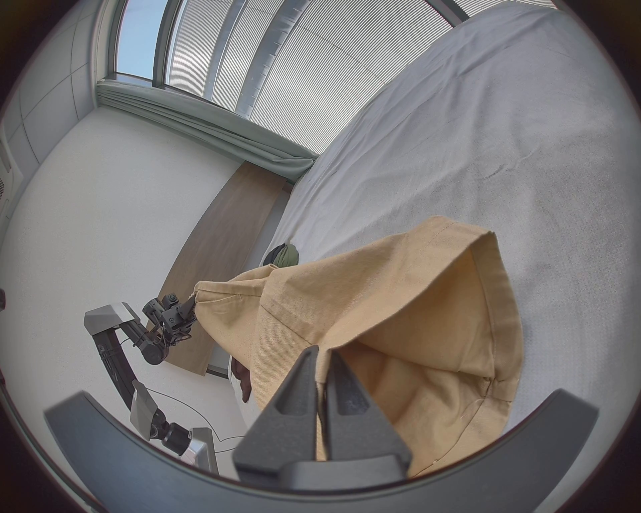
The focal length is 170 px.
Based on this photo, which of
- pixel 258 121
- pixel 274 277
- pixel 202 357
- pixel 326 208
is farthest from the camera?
pixel 258 121

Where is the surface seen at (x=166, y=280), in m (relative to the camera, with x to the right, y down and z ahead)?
(-0.853, 0.128, 0.764)

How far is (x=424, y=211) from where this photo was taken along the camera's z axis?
182 millimetres

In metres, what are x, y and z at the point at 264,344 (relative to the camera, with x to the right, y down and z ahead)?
(-0.041, 0.064, 0.117)

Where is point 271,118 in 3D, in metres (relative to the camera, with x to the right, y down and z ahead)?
(-0.344, -0.985, 1.005)

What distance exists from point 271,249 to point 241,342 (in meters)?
0.749

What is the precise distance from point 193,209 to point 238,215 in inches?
12.58

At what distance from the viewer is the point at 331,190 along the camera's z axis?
513 millimetres

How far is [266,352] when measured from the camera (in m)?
0.113

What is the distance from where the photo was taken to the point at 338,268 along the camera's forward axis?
0.124 m

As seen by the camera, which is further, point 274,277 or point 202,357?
point 202,357

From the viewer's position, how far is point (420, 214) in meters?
0.186

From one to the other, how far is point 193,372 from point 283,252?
839mm

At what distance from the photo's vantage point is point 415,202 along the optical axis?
0.200m

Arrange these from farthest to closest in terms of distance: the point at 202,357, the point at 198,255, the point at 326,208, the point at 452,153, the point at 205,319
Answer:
the point at 198,255
the point at 202,357
the point at 326,208
the point at 205,319
the point at 452,153

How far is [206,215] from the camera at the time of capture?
0.983 metres

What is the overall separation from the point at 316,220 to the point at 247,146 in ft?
3.409

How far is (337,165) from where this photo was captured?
587 millimetres

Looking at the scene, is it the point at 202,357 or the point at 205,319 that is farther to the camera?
the point at 202,357

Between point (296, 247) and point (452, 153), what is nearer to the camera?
point (452, 153)

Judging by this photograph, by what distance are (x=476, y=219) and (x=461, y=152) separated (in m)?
0.104

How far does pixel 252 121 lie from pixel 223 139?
254mm

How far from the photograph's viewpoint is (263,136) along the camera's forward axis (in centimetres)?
104.1
